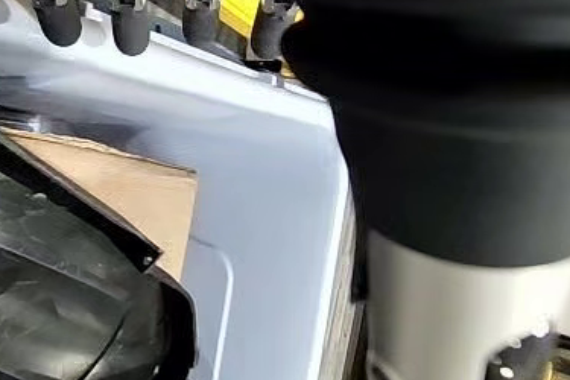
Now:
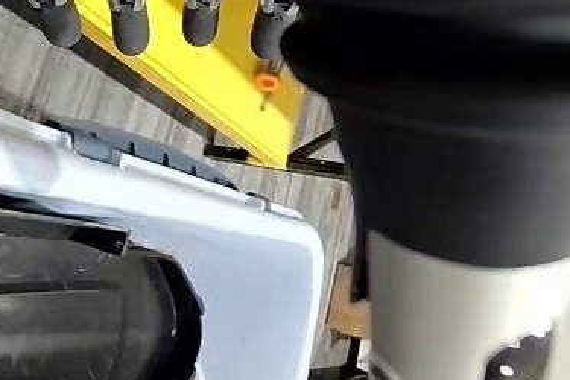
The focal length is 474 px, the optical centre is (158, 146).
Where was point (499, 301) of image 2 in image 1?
on the gripper
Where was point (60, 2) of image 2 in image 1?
on the gripper
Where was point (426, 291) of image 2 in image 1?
on the gripper
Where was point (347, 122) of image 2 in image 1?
on the gripper
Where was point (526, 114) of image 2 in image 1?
on the gripper
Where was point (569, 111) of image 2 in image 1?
on the gripper
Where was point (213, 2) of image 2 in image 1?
on the gripper
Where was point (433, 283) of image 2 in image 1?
on the gripper
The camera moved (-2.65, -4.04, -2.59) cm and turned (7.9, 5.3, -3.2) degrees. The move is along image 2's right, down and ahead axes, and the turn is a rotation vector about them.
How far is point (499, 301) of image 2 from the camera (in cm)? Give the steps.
Match in image 1: it moves with the camera, so can't triangulate
Depth ~ 6.0 cm
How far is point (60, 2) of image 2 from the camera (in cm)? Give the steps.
Match in image 1: it moves with the camera, so can't triangulate
Depth ~ 15.7 cm
